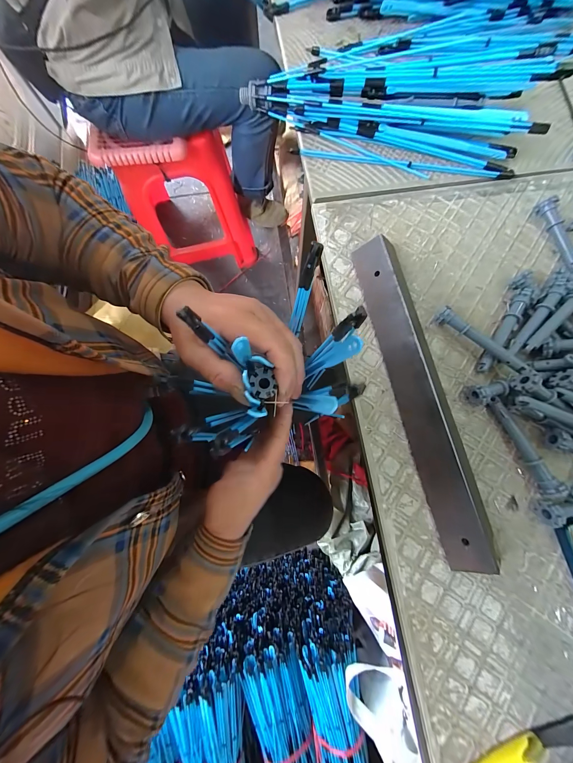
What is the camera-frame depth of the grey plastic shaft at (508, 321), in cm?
27.4
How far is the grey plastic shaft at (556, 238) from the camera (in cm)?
29.7
